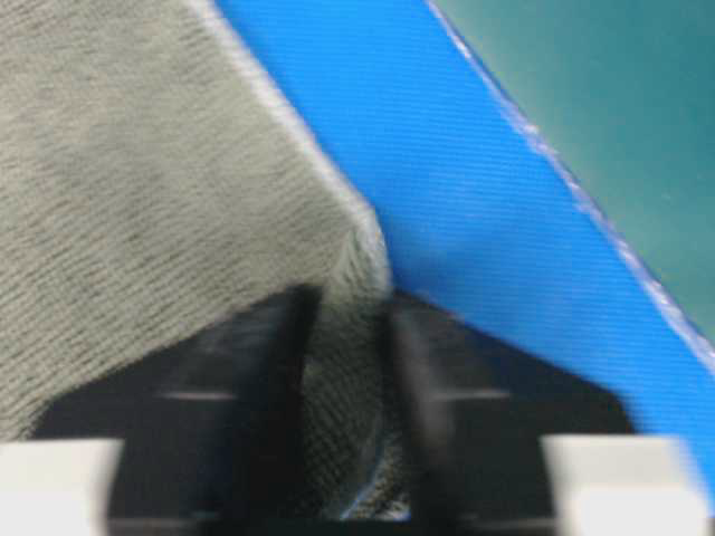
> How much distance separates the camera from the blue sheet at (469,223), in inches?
6.1 inches
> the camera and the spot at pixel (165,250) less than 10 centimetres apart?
no
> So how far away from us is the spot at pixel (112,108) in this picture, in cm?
16.6 centimetres
